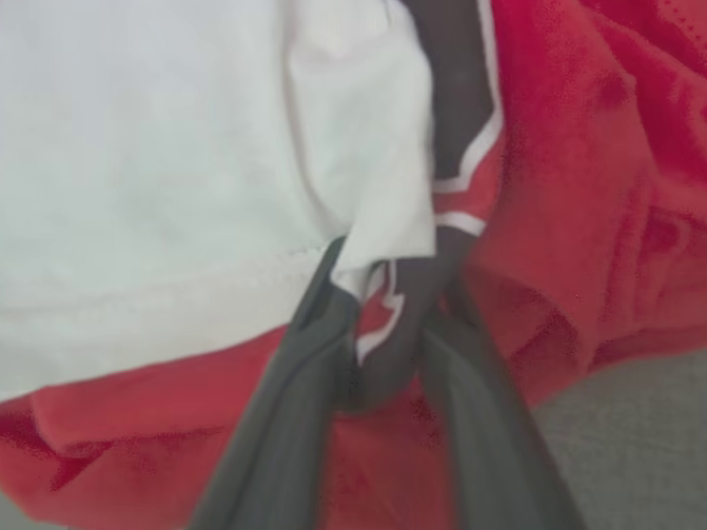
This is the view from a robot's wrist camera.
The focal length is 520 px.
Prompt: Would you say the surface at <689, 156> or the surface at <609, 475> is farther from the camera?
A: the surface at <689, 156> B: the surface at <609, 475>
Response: B

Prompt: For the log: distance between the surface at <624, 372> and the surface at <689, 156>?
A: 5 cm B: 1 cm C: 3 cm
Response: A

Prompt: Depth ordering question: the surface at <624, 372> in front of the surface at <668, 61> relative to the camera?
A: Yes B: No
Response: B

